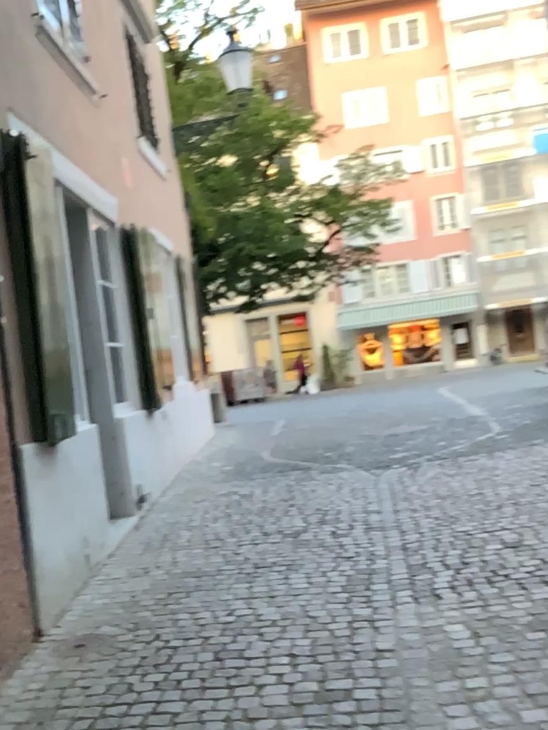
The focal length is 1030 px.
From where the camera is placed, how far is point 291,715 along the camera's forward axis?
339cm

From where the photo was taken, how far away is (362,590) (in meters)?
4.71

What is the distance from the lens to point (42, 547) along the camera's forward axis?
15.8 ft

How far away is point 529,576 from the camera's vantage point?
179 inches

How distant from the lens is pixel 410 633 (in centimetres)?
406
